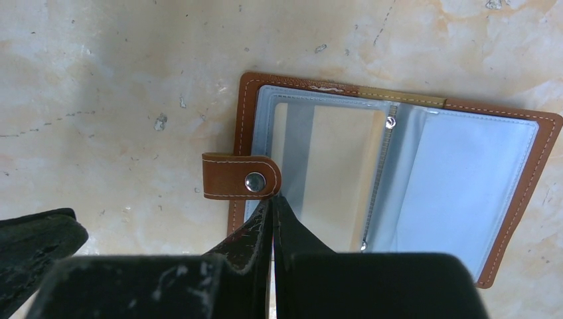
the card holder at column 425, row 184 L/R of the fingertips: Right.
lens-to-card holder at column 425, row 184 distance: 15.2 cm.
